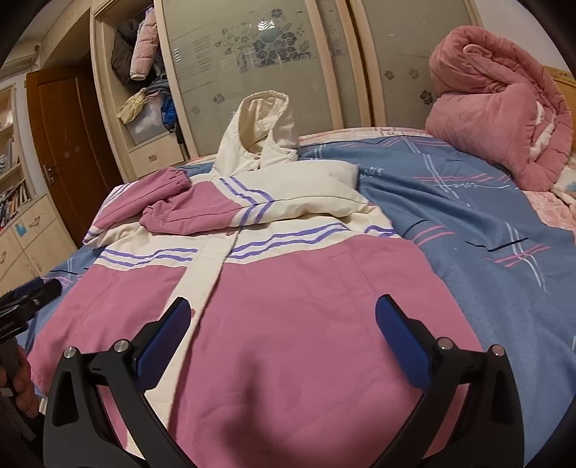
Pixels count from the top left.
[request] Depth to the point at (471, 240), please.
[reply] 0.228 meters.
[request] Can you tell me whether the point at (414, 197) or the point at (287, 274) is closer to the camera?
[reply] The point at (287, 274).
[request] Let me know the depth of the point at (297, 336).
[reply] 0.160 meters.
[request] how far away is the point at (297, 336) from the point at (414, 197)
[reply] 0.304 meters.
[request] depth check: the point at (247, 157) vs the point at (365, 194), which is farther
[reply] The point at (247, 157).
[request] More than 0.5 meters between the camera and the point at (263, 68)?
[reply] Yes.
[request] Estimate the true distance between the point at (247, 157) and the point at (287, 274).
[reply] 0.402 meters.
